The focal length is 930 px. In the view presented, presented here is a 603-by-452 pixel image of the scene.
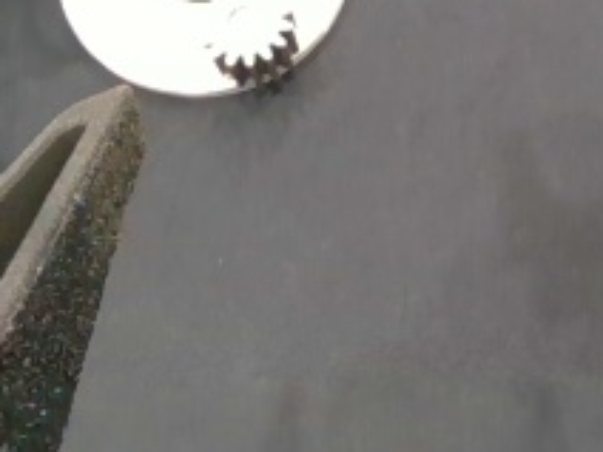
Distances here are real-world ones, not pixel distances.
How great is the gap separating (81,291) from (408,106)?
0.317 metres

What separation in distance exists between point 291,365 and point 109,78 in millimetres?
155

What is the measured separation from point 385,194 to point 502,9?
0.103 metres

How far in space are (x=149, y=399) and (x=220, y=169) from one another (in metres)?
0.101

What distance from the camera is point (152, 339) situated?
400 millimetres

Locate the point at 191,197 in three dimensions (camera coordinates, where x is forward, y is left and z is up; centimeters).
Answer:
(41.2, 4.6, 1.3)

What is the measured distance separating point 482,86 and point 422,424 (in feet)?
0.490

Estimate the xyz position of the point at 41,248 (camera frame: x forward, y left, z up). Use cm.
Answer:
(9.6, 2.6, -0.2)

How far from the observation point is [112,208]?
117 millimetres

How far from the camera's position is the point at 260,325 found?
395mm

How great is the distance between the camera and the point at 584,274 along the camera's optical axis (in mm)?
382

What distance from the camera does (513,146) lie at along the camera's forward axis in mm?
399

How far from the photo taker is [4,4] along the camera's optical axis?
1.456 feet

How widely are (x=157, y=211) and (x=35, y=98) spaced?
3.16 inches

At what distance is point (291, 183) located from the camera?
407mm

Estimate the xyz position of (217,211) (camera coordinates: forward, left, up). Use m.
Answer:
(0.408, 0.035, 0.007)

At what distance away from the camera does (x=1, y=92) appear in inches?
17.08

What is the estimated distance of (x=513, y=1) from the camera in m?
0.414
